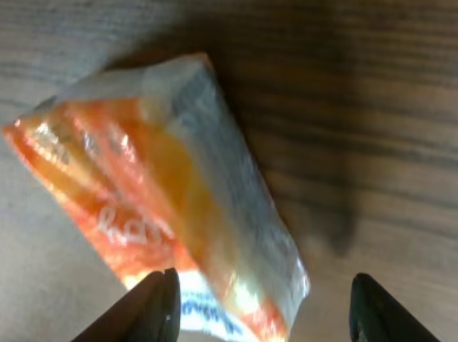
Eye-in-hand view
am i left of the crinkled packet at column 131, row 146 no
